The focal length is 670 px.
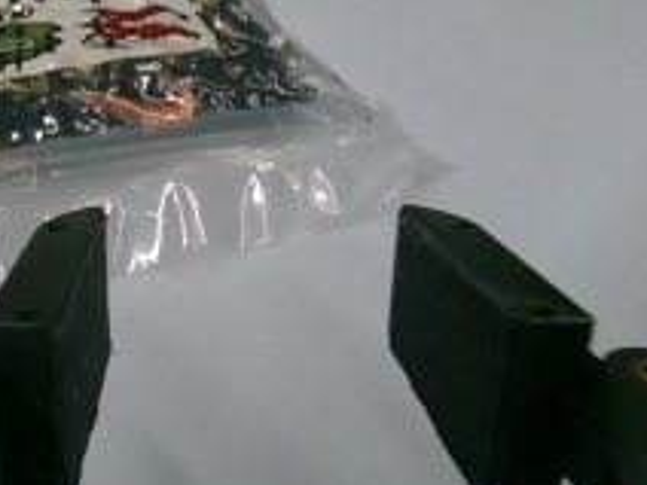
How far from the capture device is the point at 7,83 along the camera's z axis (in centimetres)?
19.9

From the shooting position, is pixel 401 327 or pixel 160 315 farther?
pixel 160 315

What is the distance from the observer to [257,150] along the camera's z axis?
21.9cm

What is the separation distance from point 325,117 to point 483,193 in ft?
0.185

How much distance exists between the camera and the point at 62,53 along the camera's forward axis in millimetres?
212

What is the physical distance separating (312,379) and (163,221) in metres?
0.065

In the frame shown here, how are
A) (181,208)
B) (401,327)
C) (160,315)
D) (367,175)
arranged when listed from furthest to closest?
(367,175)
(181,208)
(160,315)
(401,327)

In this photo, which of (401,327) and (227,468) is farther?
(227,468)

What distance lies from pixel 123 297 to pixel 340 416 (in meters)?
0.064

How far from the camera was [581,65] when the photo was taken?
279 mm

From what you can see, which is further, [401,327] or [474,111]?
[474,111]

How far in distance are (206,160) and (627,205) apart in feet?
0.432

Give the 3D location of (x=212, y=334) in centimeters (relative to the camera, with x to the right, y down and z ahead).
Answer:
(-2.9, 2.4, 17.0)

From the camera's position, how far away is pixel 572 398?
3.08 inches

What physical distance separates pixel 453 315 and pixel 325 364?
85mm

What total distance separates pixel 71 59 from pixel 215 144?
0.058 metres

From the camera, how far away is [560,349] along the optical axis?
3.02 inches

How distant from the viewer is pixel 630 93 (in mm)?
270

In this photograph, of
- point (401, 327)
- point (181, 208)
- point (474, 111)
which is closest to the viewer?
point (401, 327)

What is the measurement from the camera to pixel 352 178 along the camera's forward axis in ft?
0.713

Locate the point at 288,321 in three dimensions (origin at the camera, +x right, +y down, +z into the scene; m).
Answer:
(-0.010, 0.021, 0.177)

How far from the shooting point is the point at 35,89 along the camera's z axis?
0.652 ft

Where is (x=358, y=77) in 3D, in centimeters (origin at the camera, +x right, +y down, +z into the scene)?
(1.3, -6.3, 25.6)
